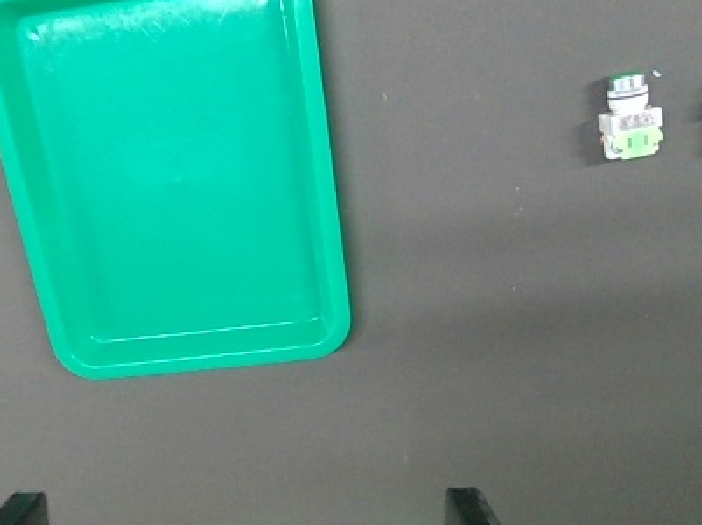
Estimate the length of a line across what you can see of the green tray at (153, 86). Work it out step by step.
Actual size ≈ 26.2 cm
Edge pixels: (9, 188), (328, 142)
Size in pixels = √((328 − 9)² + (188 − 142)²) = 322 px
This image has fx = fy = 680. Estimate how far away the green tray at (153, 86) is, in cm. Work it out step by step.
Depth = focal length × actual size / size in pixels = 680 × 26.2 / 322 = 55.3 cm
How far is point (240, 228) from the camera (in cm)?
57.8
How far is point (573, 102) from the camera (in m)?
0.528
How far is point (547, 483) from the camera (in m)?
0.637
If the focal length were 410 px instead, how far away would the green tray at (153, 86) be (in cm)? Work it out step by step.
Depth = focal length × actual size / size in pixels = 410 × 26.2 / 322 = 33.4 cm
